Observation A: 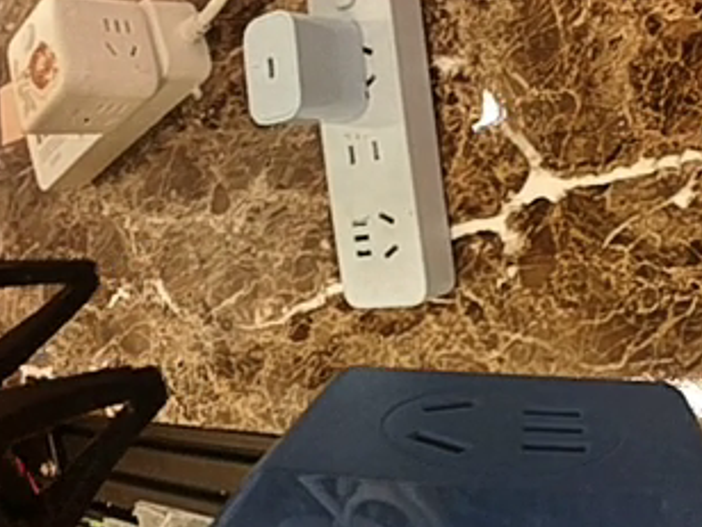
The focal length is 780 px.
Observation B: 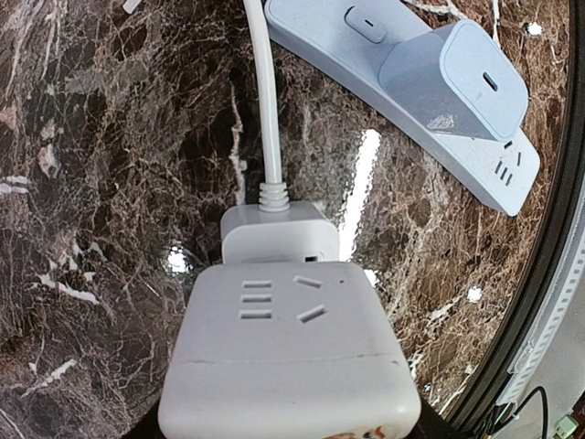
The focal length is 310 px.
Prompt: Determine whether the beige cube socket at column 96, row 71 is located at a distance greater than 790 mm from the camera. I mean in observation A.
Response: no

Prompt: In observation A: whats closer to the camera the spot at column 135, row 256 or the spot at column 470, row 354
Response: Going with the spot at column 470, row 354.

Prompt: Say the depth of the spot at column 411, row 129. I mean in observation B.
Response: It's 136 mm away.

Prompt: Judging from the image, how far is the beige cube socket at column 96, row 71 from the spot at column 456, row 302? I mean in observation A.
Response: Around 205 mm, point to point.

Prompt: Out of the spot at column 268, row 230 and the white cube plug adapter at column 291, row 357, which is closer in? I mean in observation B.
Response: Closer: the white cube plug adapter at column 291, row 357

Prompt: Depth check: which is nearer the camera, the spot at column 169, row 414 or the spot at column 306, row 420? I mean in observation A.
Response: It looks like the spot at column 306, row 420 is nearer.

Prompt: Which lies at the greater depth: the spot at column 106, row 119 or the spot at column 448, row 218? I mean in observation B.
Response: The more distant is the spot at column 448, row 218.

